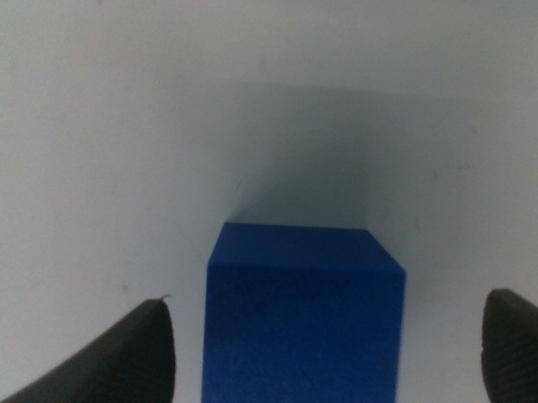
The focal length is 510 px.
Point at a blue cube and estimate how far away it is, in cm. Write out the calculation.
Location: (305, 283)
Endpoints: (206, 312), (400, 321)
Apparent size = sqrt((400 - 206)**2 + (321 - 312)**2) = 194 px
Real size ~ 4.7 cm
Depth = focal length * real size / apparent size = 510 * 4.7 / 194 = 12.4 cm
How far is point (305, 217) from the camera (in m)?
0.170
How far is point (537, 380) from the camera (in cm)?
9.3
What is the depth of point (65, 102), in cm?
16.0
